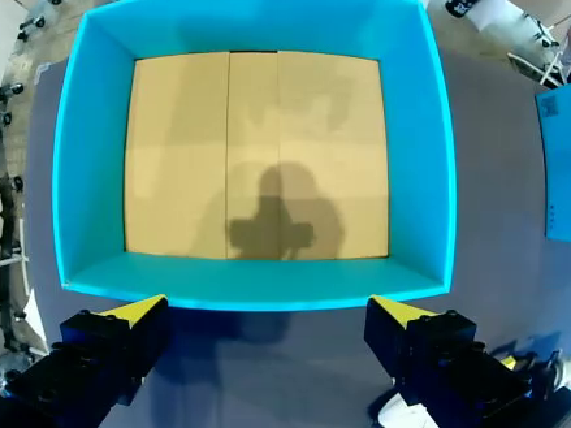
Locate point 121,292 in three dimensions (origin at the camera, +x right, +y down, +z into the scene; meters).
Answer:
(-0.141, 0.071, 0.203)

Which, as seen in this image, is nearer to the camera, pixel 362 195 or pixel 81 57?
pixel 81 57

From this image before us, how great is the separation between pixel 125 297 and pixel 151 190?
16.8 cm

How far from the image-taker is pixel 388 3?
0.684 ft

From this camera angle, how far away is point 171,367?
35.1 centimetres

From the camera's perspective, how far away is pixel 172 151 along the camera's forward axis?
0.33m

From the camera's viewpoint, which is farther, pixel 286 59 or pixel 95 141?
pixel 286 59

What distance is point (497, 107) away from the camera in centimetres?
35.8

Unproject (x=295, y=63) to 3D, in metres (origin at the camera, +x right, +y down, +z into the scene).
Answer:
(0.016, -0.201, 0.330)

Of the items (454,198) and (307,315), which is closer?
(454,198)

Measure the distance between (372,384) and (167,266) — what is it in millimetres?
364

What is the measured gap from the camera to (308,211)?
1.131ft

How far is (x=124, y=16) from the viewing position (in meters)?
0.21

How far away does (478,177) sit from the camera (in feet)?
1.19

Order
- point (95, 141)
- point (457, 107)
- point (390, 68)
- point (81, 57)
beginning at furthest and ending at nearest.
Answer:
point (457, 107)
point (390, 68)
point (95, 141)
point (81, 57)

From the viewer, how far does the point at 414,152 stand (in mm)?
278

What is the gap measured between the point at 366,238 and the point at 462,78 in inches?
12.55

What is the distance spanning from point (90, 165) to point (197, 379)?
0.34 metres

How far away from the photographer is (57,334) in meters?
0.34

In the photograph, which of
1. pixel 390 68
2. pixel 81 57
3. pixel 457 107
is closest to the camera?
pixel 81 57

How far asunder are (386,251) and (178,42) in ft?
1.29

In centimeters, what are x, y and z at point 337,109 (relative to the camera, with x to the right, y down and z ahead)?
(7.0, -13.5, 33.9)

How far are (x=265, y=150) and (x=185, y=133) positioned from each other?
10.8 centimetres
